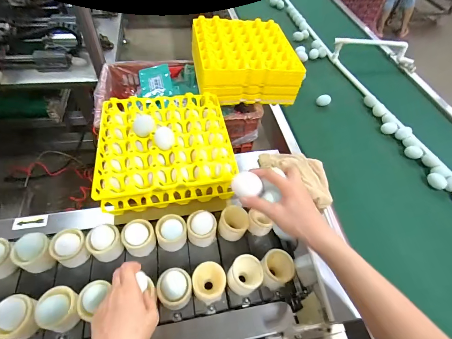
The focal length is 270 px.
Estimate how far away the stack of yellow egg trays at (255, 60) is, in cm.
82.8
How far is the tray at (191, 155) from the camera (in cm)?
62.3
